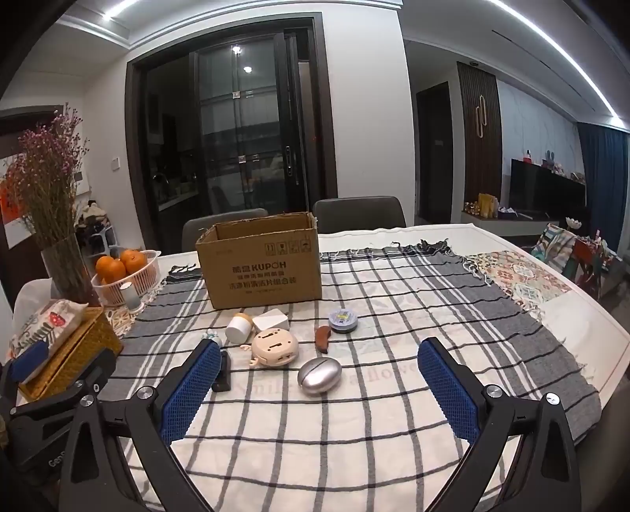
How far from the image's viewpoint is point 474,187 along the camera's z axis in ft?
7.859

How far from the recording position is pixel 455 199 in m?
2.671

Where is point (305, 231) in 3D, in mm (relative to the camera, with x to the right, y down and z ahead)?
(-23, -70, 421)

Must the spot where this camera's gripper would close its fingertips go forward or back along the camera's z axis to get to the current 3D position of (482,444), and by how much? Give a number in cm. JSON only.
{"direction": "back", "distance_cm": 8.9}

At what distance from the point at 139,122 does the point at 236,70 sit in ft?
2.886

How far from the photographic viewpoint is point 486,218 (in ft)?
7.354

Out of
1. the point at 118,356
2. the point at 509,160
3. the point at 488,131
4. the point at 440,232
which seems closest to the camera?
the point at 118,356

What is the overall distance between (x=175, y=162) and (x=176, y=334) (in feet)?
9.422

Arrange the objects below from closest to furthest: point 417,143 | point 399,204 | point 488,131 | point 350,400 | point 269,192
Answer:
1. point 350,400
2. point 399,204
3. point 269,192
4. point 488,131
5. point 417,143

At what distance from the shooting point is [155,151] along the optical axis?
1.926 meters

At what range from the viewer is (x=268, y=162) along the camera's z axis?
158.7 centimetres

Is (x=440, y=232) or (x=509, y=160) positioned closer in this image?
(x=440, y=232)

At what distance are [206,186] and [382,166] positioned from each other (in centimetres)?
128.0

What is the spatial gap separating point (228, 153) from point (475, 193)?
273.8cm

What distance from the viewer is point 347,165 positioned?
1.535 metres

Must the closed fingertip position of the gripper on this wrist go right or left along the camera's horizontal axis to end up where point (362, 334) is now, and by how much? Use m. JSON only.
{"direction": "right", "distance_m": 0.072}

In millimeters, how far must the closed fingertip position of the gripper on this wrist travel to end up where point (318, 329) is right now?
276

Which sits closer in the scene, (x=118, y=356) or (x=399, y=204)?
(x=118, y=356)

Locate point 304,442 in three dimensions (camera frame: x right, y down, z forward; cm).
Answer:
(-1.6, 19.5, 22.8)

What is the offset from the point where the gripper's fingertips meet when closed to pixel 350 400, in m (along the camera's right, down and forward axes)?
(0.040, 0.129, 0.149)

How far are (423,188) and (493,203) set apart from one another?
4.685ft

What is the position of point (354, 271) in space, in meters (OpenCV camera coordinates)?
(0.087, 0.001, 0.594)

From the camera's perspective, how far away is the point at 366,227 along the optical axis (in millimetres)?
925

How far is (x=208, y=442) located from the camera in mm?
219

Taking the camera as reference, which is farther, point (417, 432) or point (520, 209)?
point (520, 209)

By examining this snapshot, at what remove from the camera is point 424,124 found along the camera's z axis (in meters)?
2.935
